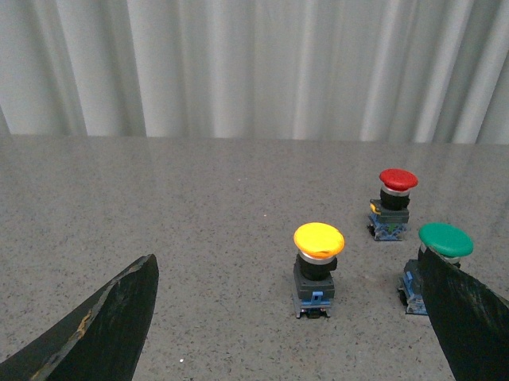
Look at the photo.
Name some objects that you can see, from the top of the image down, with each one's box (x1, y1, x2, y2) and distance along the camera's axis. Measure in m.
1. white curtain: [0, 0, 509, 144], 0.594 m
2. red push button: [379, 168, 418, 192], 0.329 m
3. green push button: [419, 222, 473, 257], 0.247 m
4. yellow push button: [293, 222, 345, 259], 0.243 m

